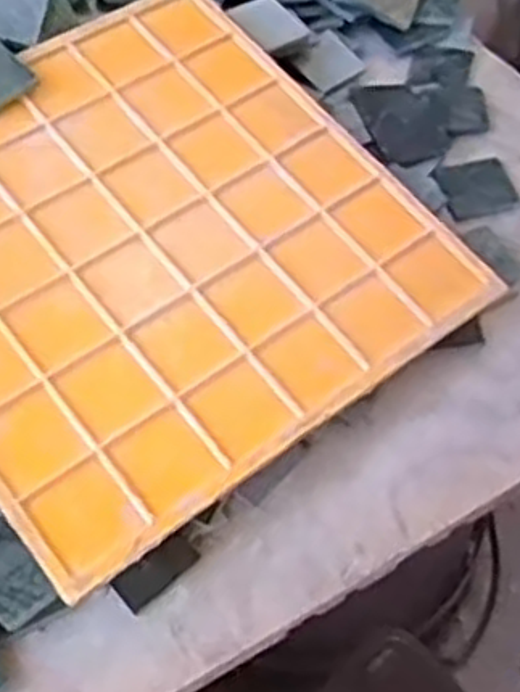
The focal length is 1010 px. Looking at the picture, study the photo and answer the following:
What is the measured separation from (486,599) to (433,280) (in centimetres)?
49.0

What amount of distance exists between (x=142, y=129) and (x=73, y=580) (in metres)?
0.29

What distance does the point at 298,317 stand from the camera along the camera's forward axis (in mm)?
589

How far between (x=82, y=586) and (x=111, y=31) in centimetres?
38.0

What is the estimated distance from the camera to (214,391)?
1.840ft

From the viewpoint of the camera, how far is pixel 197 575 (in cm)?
55.4

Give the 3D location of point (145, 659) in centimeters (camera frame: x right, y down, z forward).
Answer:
(-6.0, 16.5, 53.5)

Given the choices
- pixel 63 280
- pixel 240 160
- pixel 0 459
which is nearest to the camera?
pixel 0 459

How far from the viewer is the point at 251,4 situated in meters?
0.77

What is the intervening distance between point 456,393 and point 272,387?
120mm

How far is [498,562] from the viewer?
1.00m

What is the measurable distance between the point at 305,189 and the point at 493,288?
0.13 meters

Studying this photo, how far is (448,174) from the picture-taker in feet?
2.30

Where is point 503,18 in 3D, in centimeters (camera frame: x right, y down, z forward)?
(27.2, -36.7, 113.0)

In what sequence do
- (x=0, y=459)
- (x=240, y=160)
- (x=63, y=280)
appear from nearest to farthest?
(x=0, y=459), (x=63, y=280), (x=240, y=160)

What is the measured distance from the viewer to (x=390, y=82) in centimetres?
76.9

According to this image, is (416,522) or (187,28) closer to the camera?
(416,522)

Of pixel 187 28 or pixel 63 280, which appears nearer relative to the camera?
pixel 63 280

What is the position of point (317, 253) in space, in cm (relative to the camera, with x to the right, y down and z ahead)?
(3.5, -5.6, 61.3)

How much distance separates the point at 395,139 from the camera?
2.330 feet

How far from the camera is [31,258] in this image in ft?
1.94

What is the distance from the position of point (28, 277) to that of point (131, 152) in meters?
0.11

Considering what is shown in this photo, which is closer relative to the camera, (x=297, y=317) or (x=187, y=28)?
(x=297, y=317)
